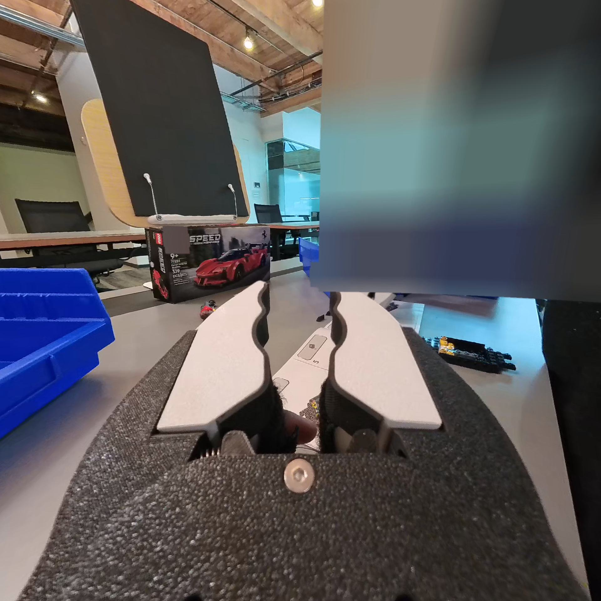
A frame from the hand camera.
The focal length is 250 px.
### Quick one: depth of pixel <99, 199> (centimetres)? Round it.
~496 cm

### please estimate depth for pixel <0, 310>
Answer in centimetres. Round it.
~26 cm

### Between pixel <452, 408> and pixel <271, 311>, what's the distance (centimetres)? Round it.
~40 cm

